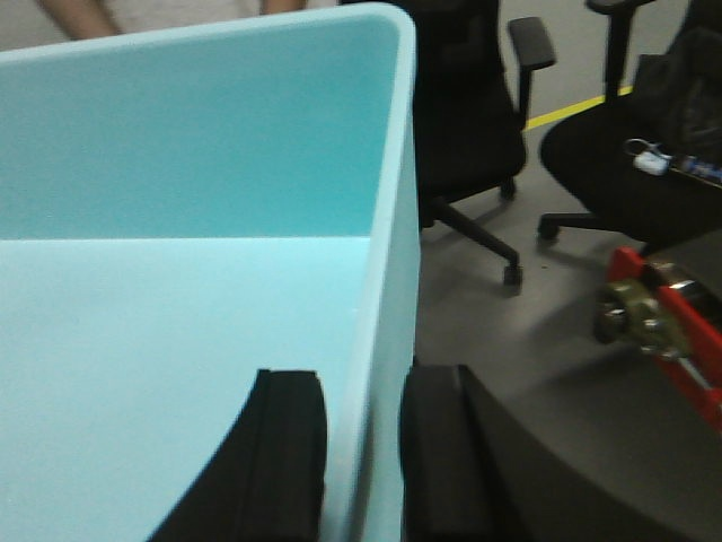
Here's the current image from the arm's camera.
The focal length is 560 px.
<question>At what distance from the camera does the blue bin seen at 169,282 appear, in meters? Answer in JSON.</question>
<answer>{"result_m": 0.281}</answer>
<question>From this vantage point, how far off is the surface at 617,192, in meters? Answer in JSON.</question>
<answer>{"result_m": 1.151}</answer>
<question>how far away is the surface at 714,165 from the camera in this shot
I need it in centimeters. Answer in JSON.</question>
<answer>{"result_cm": 105.1}</answer>
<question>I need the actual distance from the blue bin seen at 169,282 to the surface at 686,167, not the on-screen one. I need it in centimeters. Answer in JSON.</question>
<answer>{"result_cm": 111.7}</answer>
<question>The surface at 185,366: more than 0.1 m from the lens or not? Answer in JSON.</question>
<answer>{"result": true}</answer>
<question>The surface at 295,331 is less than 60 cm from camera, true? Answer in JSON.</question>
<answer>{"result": true}</answer>
